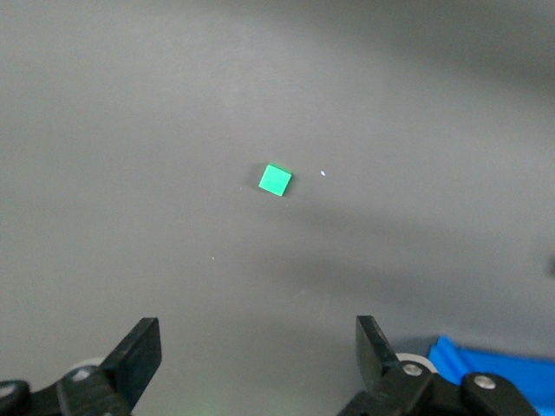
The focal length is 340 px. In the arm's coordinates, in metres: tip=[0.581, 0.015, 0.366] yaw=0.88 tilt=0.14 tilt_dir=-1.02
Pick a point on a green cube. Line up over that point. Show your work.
Green cube: pixel (276, 178)
Spot straight below the gripper: (284, 199)
Offset right in the picture ≈ -0.010 m
Offset up in the picture ≈ 0.037 m
Picture right, in the arm's axes = (cos(yaw), sin(yaw)) = (cos(0.88), sin(0.88)) = (0.637, 0.771)
Picture up, in the arm's axes = (-sin(yaw), cos(yaw)) = (-0.771, 0.637)
Move = offset right · picture right + offset up · picture up = -0.010 · (0.637, 0.771) + 0.037 · (-0.771, 0.637) = (-0.035, 0.016) m
New position = tip + move = (0.581, 0.015) + (-0.035, 0.016) = (0.546, 0.031) m
Length of the move = √((-0.035)² + 0.016²) = 0.038 m
Lined up to begin with (within 0.02 m)? 0.038 ≥ 0.02, so no
